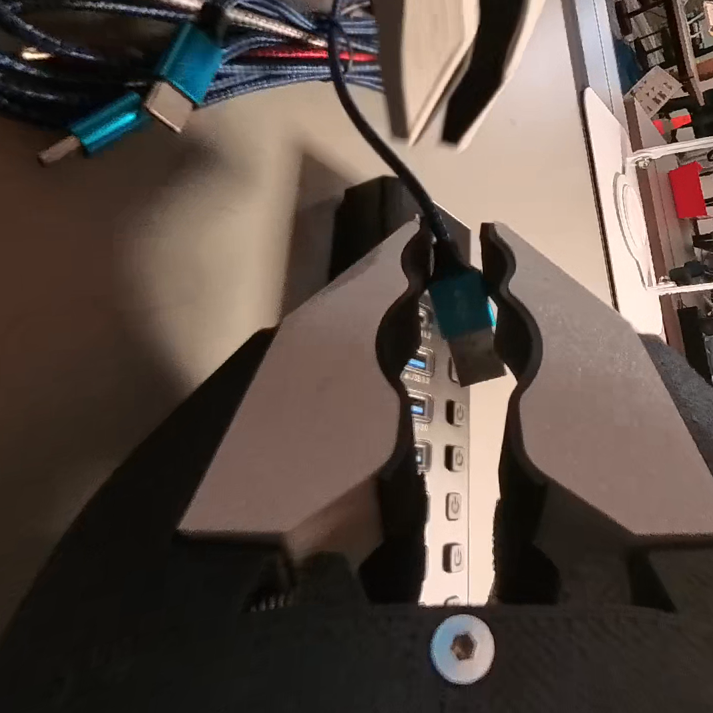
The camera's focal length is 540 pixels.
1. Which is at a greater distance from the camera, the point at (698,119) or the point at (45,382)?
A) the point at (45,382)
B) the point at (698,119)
B
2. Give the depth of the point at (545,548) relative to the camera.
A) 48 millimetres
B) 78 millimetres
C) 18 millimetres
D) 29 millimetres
B
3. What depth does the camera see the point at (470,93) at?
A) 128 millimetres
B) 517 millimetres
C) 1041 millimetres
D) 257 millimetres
A
